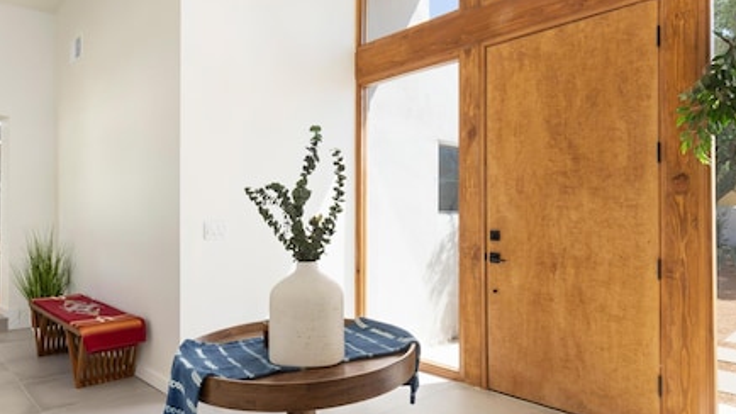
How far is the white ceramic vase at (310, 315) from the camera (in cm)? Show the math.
Endpoints: (305, 261), (305, 369)
Physical size ≈ 32.8 cm
Size in pixels = 369 - 261 = 108 px
Focal length ≈ 520 px
Distance from the camera = focal length · physical size / size in pixels = 520 · 32.8 / 108 = 157.9 cm
